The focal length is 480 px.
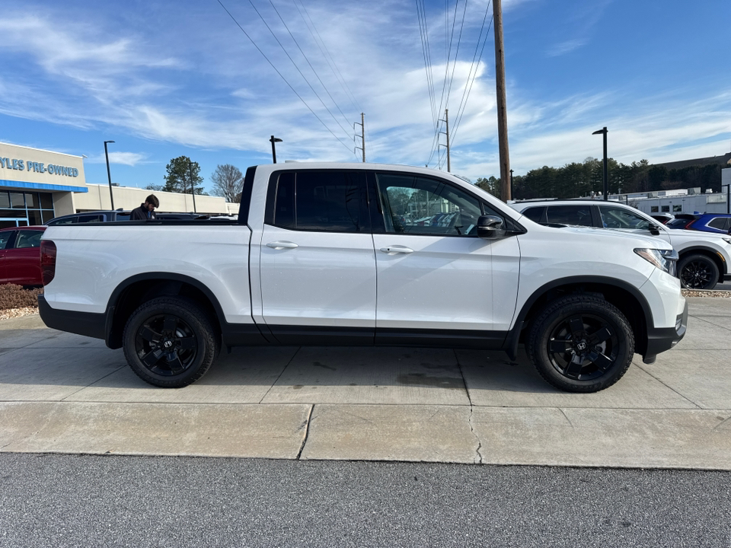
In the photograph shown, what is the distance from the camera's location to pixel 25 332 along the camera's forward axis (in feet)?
22.4

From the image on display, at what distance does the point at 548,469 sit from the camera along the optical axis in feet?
9.65

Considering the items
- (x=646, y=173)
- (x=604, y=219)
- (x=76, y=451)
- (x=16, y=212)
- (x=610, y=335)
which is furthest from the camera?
(x=646, y=173)

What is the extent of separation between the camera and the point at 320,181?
4086 mm

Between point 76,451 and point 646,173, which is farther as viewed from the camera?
point 646,173

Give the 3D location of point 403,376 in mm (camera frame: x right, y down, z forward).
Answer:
(353, 960, 4492)

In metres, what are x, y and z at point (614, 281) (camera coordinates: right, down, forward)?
(1.97, 0.06, 3.79)

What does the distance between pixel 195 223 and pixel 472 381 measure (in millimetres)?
2839

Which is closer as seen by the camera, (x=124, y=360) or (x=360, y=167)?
(x=360, y=167)

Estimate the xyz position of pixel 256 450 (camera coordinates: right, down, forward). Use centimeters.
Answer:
(-72, 118, 320)

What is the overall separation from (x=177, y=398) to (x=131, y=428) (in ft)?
1.83

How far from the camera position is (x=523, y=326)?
4.01 m

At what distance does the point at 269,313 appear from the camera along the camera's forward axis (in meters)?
4.01

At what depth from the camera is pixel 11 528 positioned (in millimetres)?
2479

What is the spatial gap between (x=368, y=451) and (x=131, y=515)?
1.41m

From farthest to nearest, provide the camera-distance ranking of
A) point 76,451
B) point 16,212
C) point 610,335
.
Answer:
point 16,212 → point 610,335 → point 76,451

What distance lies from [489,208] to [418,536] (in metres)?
2.54

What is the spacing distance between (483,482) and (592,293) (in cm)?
192

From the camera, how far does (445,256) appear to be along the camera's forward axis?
3834 mm

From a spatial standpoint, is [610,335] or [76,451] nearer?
[76,451]

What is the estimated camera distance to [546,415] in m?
3.65

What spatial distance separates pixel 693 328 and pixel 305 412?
537 centimetres

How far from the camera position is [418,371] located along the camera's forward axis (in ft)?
15.2
